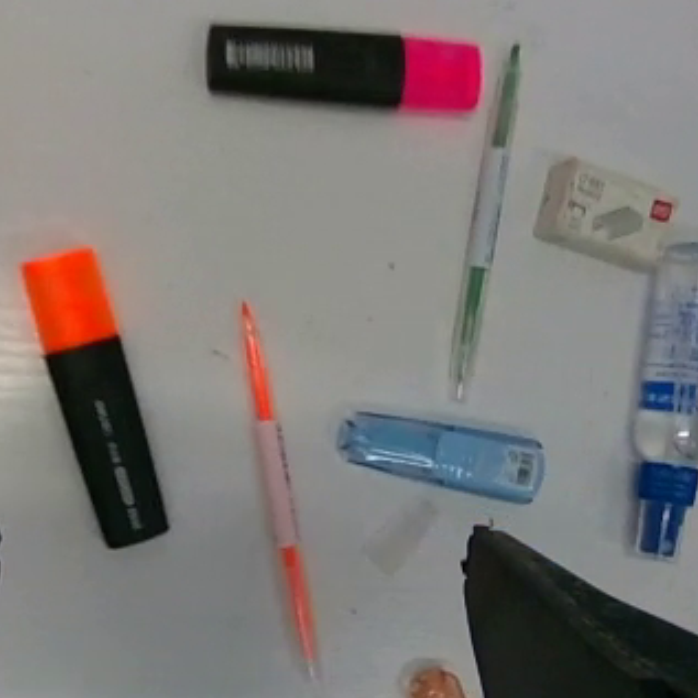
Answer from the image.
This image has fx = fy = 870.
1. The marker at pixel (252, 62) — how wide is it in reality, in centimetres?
Roughly 2.5 cm
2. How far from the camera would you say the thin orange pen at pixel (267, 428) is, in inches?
Roughly 12.8 in
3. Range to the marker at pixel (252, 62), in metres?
Roughly 0.309 m
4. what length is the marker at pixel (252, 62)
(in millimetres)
Roughly 105 mm
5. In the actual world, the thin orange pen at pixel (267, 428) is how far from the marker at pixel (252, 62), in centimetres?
Roughly 13.2 cm
